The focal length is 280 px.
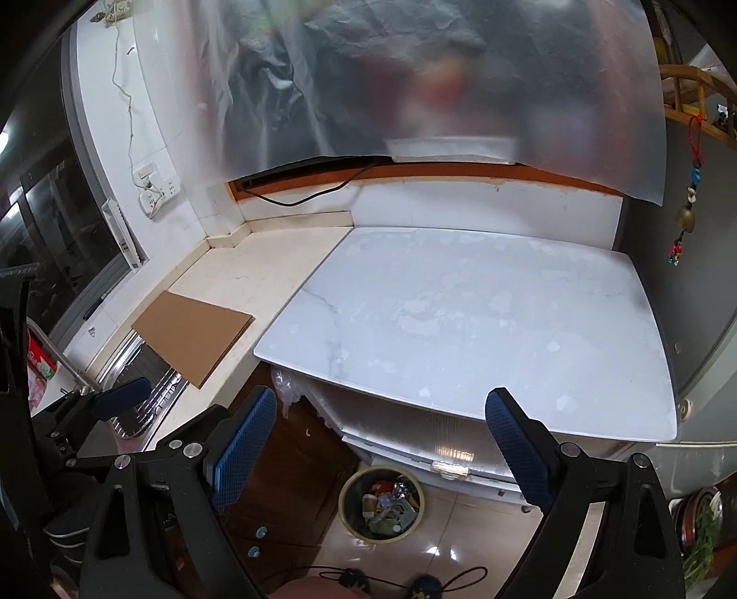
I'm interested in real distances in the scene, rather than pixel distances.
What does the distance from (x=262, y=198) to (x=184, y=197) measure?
0.357 meters

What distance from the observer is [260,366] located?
0.495 meters

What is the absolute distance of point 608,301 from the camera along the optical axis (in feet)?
1.194

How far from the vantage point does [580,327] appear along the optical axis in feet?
1.148

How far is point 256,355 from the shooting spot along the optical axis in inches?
18.55

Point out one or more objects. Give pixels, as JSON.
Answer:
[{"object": "window", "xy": [55, 230]}]

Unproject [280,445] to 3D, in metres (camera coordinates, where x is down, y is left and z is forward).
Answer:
(0.300, 0.221, 0.583)

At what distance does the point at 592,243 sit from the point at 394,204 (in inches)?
18.30

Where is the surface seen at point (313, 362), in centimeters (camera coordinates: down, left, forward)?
(7.2, 9.5, 42.9)

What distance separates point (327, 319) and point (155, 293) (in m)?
0.734

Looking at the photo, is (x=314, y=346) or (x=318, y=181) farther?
(x=318, y=181)

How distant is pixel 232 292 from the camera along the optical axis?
24.59 inches

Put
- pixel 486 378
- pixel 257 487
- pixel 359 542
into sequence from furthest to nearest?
1. pixel 359 542
2. pixel 257 487
3. pixel 486 378

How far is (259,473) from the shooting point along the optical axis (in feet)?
1.725

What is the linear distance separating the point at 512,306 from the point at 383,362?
221 mm

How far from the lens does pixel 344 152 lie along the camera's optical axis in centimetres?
52.1

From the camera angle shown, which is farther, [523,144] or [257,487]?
[257,487]

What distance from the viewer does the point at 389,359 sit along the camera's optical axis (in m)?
0.403
